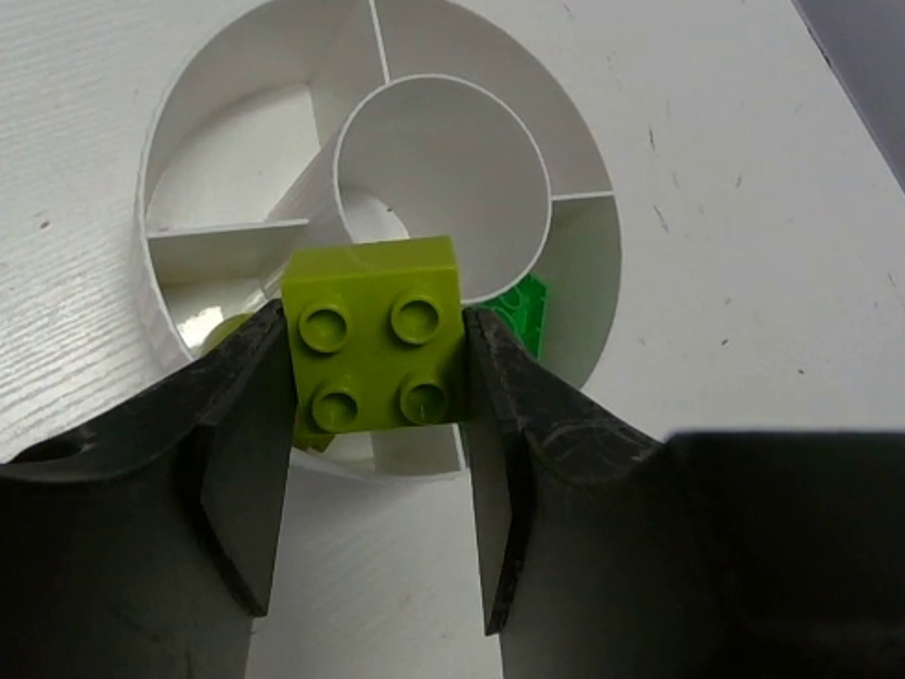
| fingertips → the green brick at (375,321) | 0.6 in |
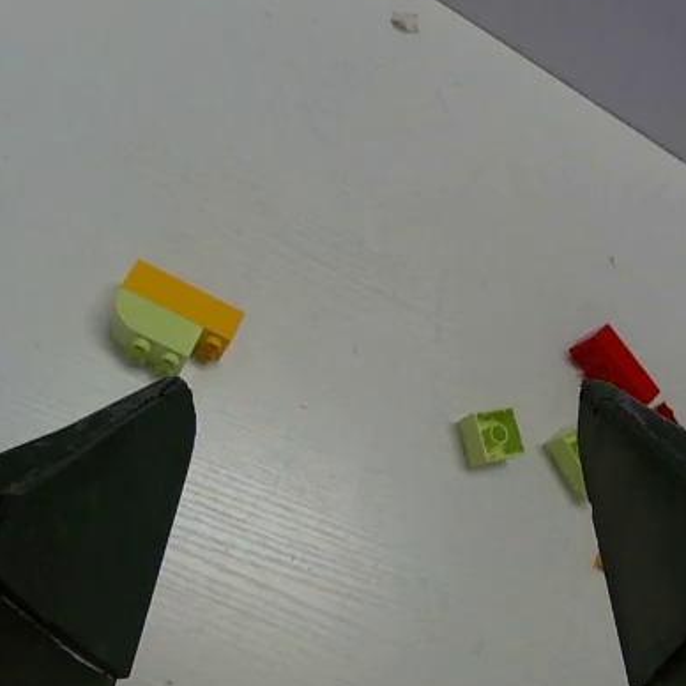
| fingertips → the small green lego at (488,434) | 11.8 in |
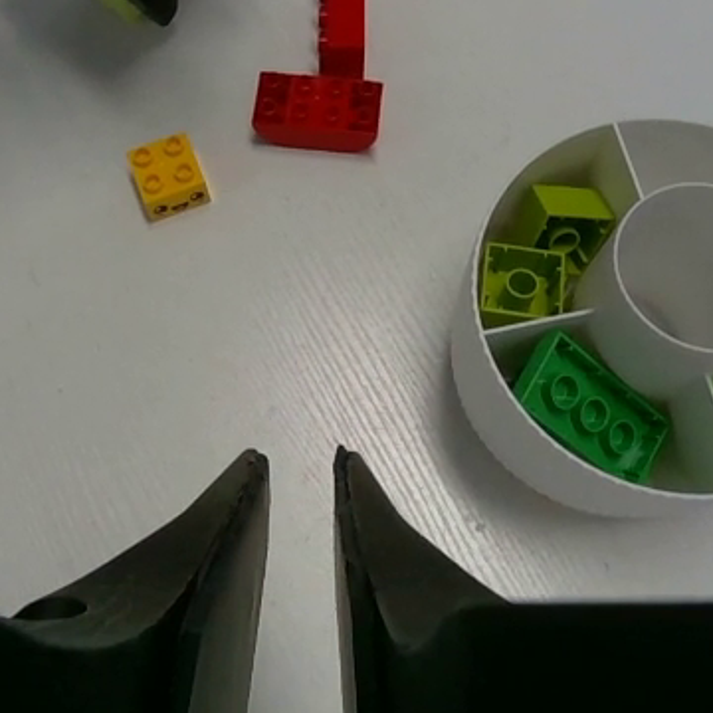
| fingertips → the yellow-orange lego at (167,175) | 10.6 in |
